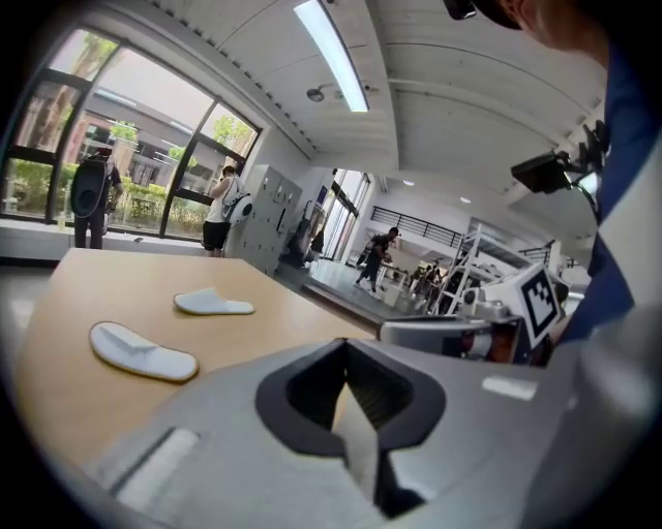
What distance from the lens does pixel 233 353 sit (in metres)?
0.297

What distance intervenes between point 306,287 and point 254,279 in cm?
196.6

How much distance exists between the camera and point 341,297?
2.621 meters

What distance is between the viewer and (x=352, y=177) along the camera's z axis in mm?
4752

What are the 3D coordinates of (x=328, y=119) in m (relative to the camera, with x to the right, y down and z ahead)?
(-0.144, -2.161, 1.871)

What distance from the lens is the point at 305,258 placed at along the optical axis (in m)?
3.744

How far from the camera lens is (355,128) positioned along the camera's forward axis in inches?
75.71

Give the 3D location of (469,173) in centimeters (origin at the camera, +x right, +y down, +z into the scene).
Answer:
(198.6, -133.1, 173.4)

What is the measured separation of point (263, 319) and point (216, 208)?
1.848 metres

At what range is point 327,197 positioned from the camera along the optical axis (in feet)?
13.724

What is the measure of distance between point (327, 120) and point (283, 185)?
4.080 feet

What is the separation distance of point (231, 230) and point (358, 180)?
438.1 cm

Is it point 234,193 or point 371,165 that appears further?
point 371,165

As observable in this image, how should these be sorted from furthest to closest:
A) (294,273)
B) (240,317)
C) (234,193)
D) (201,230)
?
1. (294,273)
2. (201,230)
3. (234,193)
4. (240,317)

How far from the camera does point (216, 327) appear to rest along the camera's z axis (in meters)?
0.349

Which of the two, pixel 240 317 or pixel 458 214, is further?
pixel 458 214

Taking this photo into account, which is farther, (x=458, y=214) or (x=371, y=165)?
(x=458, y=214)

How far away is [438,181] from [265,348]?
295.8 cm

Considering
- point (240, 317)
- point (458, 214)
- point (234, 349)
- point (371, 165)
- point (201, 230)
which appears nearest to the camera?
point (234, 349)

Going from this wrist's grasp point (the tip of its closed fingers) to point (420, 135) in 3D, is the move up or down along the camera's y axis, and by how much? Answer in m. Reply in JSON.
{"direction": "up", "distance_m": 1.706}

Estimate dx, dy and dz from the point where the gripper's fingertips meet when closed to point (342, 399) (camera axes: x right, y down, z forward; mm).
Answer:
(5, 290, 196)

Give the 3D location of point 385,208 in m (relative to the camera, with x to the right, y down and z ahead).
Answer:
(1.722, -1.910, 5.328)

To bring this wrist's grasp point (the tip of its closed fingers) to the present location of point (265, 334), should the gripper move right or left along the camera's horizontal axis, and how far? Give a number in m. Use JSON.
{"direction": "left", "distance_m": 0.227}

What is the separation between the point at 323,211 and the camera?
3667 mm

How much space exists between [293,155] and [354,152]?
118.5 centimetres

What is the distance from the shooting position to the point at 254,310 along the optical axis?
0.512 meters

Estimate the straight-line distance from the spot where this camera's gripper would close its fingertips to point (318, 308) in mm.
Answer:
659
